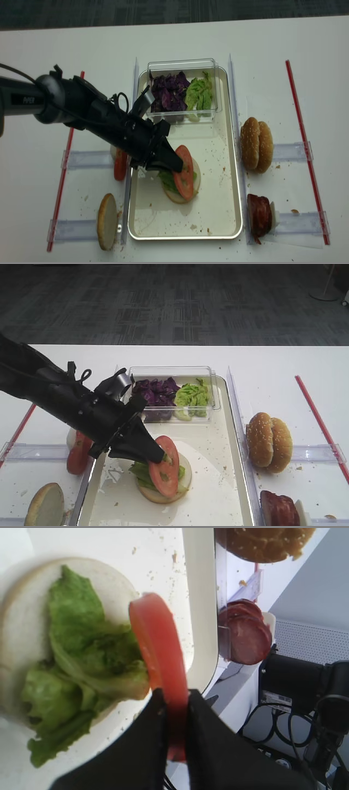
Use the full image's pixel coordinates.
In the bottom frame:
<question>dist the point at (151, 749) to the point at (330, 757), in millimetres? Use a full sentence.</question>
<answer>The vector from the point at (151, 749) to the point at (330, 757) has a length of 531mm.</answer>
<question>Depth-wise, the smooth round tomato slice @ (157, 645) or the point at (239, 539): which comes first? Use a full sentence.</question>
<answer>In the comparison between the smooth round tomato slice @ (157, 645) and the point at (239, 539), the closer to the camera is the smooth round tomato slice @ (157, 645).</answer>
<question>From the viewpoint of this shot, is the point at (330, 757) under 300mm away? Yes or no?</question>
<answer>no</answer>
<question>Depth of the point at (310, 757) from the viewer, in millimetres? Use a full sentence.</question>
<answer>The range from the camera to the point at (310, 757) is 509mm.</answer>
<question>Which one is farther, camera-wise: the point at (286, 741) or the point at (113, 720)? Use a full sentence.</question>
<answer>Of the point at (286, 741) and the point at (113, 720), the more distant from the viewpoint is the point at (286, 741).</answer>
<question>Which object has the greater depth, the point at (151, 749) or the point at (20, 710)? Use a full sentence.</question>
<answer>Ranking the point at (151, 749) and the point at (20, 710) by depth, the farther comes out as the point at (20, 710).</answer>
